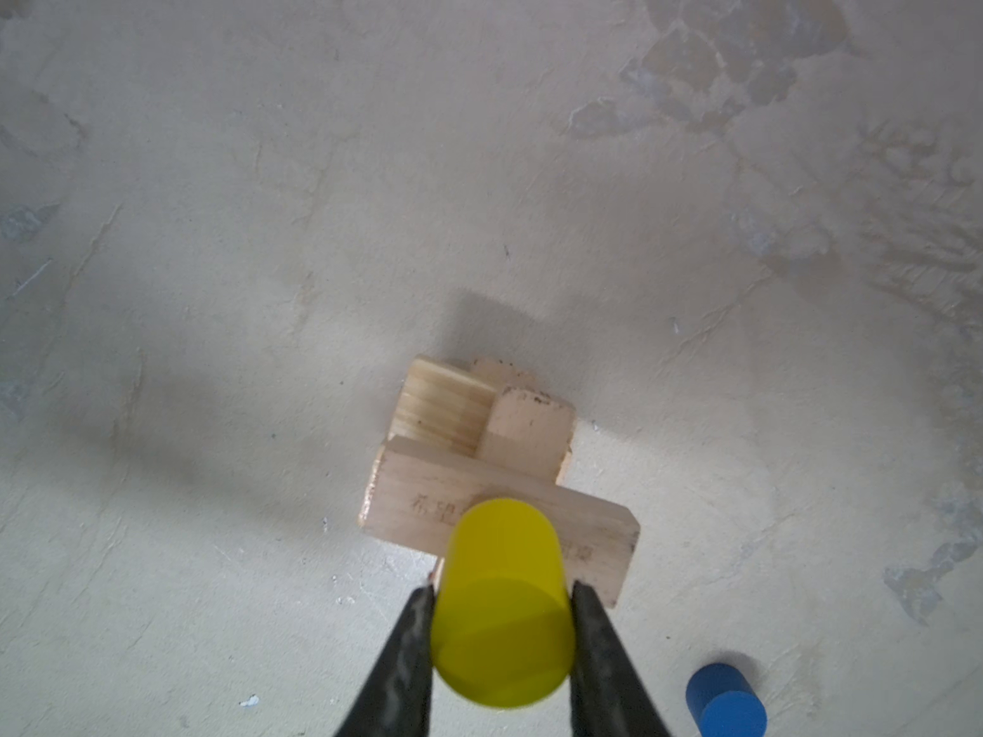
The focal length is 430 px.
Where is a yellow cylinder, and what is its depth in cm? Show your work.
Location: (501, 625)
Opposite edges: (436, 603), (569, 603)
Size in the image = 569 - 436 = 133 px
Actual size ≈ 2.6 cm
Depth = focal length × actual size / size in the image = 430 × 2.6 / 133 = 8.4 cm
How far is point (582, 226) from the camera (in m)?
0.180
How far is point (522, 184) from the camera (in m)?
0.179
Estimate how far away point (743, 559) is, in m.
0.197
